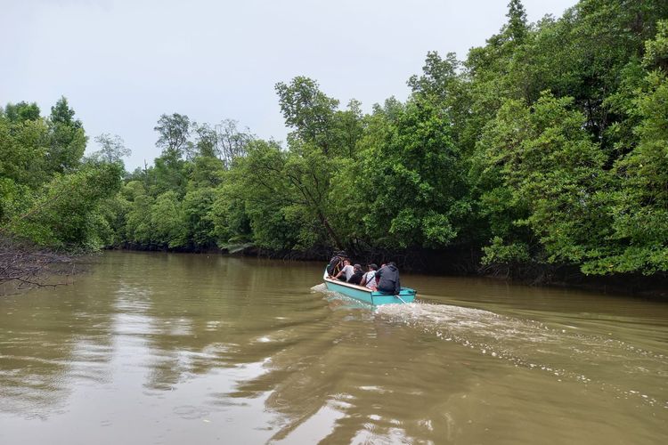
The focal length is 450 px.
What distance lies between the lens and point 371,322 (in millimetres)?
9289

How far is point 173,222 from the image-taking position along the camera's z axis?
53438 mm

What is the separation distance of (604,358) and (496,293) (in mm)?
9277

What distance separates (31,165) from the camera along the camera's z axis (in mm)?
24547

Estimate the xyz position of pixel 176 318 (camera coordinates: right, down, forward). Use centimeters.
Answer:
(-319, 194, 915)

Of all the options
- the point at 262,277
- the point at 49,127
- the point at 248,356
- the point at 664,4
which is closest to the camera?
the point at 248,356

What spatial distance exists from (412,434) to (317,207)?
27.0m

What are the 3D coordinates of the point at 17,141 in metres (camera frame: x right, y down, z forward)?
(-13.47, -3.43, 19.19)

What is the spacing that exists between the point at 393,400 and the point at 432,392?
54 cm

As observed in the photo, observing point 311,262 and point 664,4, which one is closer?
point 664,4

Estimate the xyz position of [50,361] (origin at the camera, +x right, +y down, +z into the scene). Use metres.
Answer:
(-3.51, 1.72, 5.57)

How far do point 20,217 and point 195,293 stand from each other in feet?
24.2

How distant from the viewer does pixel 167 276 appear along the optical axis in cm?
1992

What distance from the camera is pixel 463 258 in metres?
25.1

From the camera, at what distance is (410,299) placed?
36.6 ft

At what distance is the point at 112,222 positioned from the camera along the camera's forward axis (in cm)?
5116

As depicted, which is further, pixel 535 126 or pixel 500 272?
pixel 500 272

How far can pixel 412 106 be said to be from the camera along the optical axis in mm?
22328

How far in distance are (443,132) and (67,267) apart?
60.3 ft

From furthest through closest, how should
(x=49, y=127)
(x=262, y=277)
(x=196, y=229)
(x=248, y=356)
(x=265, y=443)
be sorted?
1. (x=196, y=229)
2. (x=49, y=127)
3. (x=262, y=277)
4. (x=248, y=356)
5. (x=265, y=443)

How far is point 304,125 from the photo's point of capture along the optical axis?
34.8 m

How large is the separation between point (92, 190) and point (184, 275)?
17.8 feet
